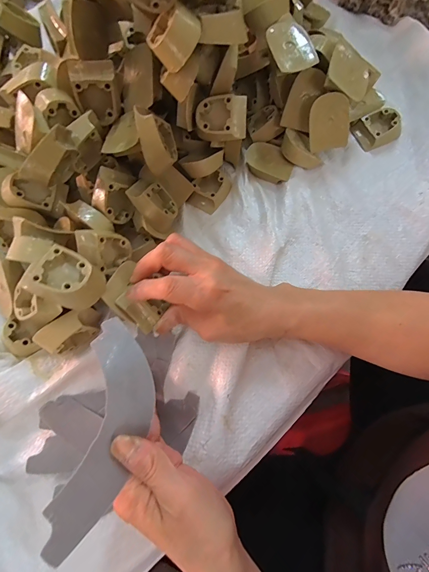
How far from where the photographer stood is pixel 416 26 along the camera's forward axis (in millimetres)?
421

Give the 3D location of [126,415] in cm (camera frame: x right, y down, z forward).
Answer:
(-5.6, 8.2, 19.0)

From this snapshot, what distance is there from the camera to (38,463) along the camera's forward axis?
249 millimetres

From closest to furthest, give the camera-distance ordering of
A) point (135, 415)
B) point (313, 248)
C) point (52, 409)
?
point (135, 415) → point (52, 409) → point (313, 248)

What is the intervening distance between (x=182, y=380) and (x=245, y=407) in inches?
2.47

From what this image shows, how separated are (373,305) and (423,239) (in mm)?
141

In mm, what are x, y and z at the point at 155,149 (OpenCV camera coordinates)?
(-54, -125, 274)

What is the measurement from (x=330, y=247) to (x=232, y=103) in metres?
0.180

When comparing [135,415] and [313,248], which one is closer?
[135,415]

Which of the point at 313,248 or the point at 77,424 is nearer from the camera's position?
the point at 77,424

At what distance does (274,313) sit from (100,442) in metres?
0.153

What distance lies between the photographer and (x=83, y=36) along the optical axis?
10.08 inches

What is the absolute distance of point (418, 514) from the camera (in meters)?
0.247

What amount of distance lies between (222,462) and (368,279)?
0.758ft

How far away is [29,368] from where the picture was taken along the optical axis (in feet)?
0.877

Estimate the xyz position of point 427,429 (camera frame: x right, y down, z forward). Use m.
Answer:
(0.231, 0.156, 0.325)

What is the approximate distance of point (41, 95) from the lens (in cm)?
28.1

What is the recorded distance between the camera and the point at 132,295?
0.235m

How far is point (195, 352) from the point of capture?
277 mm

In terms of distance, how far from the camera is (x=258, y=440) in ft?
0.873

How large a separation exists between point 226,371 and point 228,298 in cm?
7.8

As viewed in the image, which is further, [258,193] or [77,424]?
[258,193]

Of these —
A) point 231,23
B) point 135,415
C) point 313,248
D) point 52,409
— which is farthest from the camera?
point 313,248
